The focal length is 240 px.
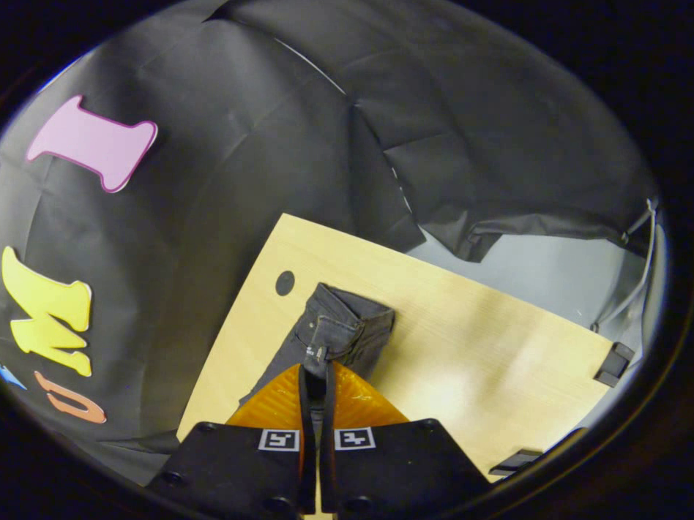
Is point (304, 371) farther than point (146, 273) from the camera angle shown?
No

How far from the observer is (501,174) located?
23.80 inches

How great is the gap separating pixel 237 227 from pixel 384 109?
53.3 cm

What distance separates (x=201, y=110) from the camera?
1.032ft

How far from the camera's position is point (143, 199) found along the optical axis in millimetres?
308

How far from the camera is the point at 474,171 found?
25.40 inches

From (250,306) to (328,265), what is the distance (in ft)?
0.796

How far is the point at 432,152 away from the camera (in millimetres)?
626

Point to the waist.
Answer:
[348, 326]

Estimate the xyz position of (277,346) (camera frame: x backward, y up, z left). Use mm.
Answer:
(-418, -195, 133)

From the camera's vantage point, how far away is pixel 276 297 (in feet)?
1.548

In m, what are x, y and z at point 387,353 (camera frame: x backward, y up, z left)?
(-0.302, -0.149, -0.061)

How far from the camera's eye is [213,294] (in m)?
0.504

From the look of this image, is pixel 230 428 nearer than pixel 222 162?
Yes

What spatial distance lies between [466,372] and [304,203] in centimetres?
54.9

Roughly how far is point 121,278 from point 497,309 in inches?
25.63

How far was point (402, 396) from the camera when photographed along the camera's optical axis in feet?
0.863

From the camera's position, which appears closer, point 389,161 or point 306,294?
point 306,294
